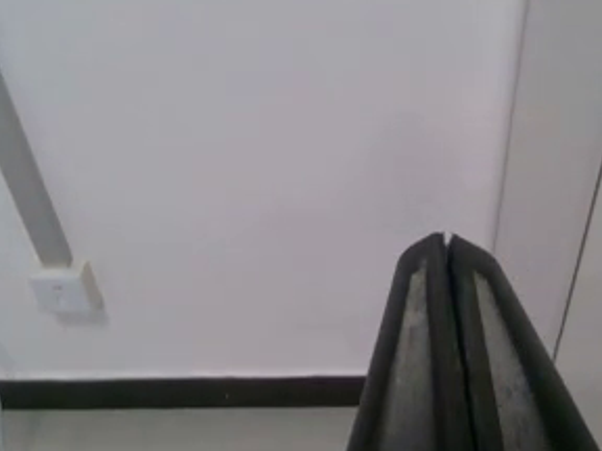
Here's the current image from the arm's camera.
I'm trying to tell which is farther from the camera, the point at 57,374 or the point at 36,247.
The point at 57,374.

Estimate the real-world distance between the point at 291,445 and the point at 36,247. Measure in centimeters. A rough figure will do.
Roughly 41cm.

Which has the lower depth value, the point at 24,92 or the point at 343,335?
The point at 24,92.

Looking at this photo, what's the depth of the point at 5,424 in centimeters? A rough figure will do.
Roughly 98cm.

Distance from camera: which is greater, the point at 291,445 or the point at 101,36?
The point at 291,445.

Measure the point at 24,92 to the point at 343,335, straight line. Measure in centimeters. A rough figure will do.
Roughly 46cm.

